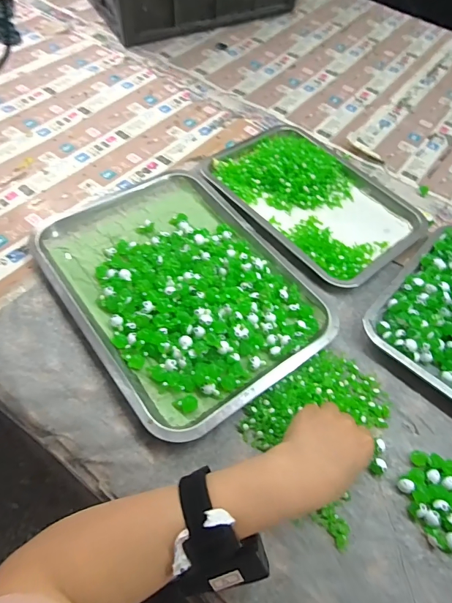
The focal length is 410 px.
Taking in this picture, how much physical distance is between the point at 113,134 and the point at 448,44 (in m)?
0.791

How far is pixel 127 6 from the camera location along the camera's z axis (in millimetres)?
779

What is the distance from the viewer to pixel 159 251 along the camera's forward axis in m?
0.536

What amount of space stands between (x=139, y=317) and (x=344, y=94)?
0.619 meters

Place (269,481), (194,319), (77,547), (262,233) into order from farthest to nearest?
(262,233)
(194,319)
(269,481)
(77,547)

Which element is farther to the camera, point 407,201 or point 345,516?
point 407,201

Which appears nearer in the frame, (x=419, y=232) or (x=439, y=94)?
(x=419, y=232)

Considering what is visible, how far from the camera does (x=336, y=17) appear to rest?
3.184 feet

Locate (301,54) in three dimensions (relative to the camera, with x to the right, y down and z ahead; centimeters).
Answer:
(16.0, -52.3, 86.8)

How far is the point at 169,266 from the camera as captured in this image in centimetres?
50.9

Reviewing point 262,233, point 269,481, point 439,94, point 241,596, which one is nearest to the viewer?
point 269,481

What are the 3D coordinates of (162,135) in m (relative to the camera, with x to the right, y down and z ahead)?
(-0.107, -0.281, 0.696)

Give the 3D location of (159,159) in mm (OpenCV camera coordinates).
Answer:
(-107, -229, 660)

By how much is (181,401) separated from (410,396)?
0.256m

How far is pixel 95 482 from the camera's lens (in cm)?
39.3

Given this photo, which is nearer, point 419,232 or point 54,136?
point 419,232

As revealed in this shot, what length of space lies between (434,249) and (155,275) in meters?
0.378

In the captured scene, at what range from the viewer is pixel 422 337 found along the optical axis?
0.476 m

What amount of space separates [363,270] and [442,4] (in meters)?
1.274

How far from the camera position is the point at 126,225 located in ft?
1.873

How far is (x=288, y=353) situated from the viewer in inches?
18.33

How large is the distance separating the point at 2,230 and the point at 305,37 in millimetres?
769

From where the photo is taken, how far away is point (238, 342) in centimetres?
47.1
